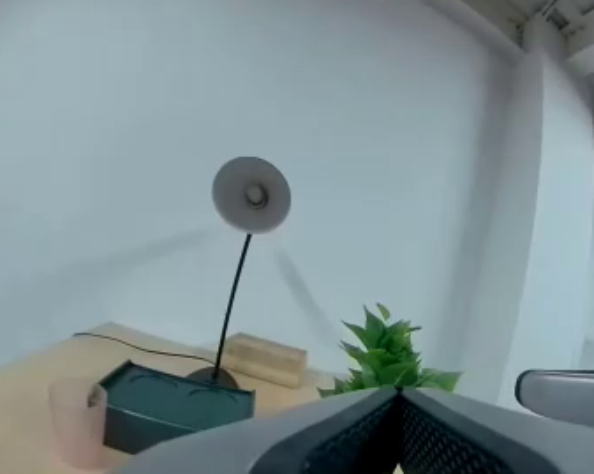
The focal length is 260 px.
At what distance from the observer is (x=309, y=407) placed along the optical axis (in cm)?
8.4

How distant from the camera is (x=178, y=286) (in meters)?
0.824

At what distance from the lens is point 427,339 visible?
2.796 feet

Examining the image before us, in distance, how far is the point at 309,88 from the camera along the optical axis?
928mm

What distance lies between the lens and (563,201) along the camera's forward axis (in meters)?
0.744

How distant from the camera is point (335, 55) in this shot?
95.4 centimetres

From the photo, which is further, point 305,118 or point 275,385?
point 305,118

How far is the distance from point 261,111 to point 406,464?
0.988 metres

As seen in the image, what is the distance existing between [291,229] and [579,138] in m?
1.458

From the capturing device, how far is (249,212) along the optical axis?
54.3 cm

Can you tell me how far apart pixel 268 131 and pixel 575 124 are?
4.798ft

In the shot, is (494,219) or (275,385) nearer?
(275,385)

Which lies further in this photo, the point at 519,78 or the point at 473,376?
the point at 519,78

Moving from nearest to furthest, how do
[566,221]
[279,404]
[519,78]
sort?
1. [279,404]
2. [566,221]
3. [519,78]

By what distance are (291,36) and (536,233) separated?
47.79 inches

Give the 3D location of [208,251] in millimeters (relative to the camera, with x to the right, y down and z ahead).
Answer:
(-268, 40, 843)

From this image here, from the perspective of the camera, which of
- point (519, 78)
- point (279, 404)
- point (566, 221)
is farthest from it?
point (519, 78)

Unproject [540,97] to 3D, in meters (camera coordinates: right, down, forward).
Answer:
(1.056, -0.713, 0.830)

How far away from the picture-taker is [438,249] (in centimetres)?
89.9

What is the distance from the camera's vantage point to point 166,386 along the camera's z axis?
1.322ft

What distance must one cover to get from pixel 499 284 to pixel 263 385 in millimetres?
889

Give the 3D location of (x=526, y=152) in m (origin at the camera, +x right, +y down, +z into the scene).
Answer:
(0.947, -0.408, 0.845)

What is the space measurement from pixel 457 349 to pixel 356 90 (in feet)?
3.599
